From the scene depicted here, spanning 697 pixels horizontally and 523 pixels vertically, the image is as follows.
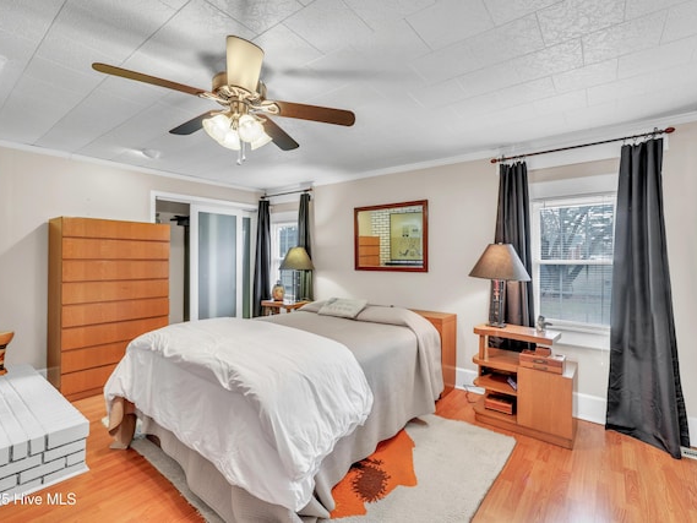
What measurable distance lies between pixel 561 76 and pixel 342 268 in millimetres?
3115

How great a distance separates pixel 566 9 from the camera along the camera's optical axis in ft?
4.82

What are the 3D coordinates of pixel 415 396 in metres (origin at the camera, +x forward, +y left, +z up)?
(2.77, -0.54, -1.08)

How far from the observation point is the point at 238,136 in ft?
6.03

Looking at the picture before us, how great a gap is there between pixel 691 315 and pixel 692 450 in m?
0.95

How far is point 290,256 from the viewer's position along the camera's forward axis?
456cm

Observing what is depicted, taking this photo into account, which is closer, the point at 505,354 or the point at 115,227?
the point at 505,354

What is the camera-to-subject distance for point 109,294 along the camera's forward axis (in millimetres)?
3527

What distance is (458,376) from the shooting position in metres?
3.57

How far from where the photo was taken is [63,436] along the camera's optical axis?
7.28 ft

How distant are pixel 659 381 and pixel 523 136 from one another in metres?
2.16

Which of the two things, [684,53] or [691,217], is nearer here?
[684,53]

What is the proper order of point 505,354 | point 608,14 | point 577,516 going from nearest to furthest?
point 608,14 < point 577,516 < point 505,354

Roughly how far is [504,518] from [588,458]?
0.98 metres

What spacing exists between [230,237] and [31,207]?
7.44 feet

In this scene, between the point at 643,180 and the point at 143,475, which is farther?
the point at 643,180

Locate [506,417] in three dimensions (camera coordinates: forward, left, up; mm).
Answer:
(2719, -1256, -1234)

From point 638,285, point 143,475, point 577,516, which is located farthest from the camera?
point 638,285

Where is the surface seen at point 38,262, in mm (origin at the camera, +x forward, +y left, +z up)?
(3552, 3106, -12)

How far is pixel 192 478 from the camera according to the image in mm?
1933

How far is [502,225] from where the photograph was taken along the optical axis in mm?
3189

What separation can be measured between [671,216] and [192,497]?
3.72 m

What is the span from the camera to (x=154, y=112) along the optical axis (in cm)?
256
